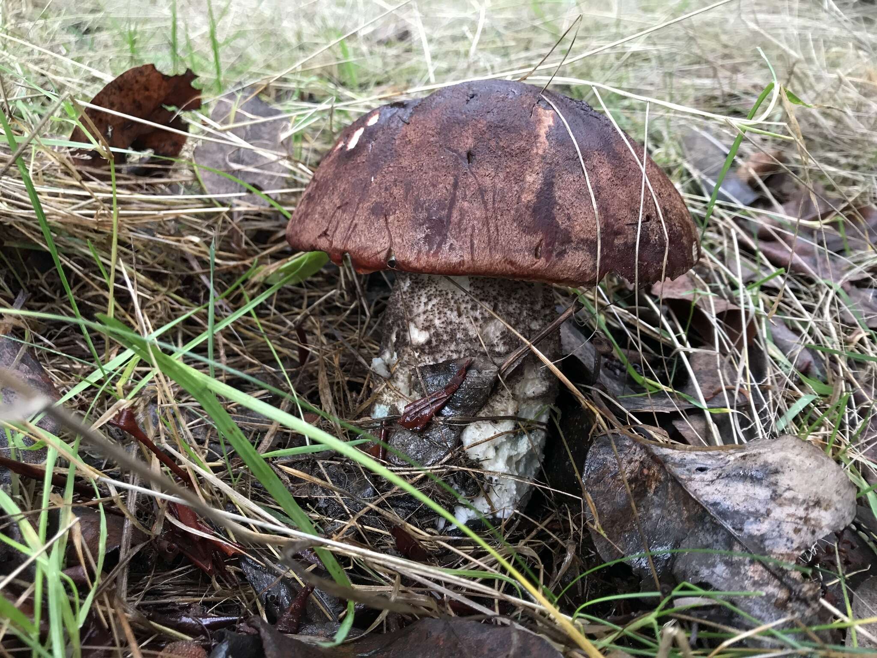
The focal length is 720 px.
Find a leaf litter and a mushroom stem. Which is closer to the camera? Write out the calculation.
Leaf litter: pixel (720, 517), depth ≈ 17.9 cm
Mushroom stem: pixel (487, 342), depth ≈ 22.4 cm
Depths: 17.9 < 22.4
Closer: leaf litter
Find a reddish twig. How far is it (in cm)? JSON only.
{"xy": [141, 436], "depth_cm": 17.8}
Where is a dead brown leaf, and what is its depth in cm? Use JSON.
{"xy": [141, 105], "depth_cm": 26.1}
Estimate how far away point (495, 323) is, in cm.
22.4
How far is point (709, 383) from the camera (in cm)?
24.7
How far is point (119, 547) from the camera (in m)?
0.173
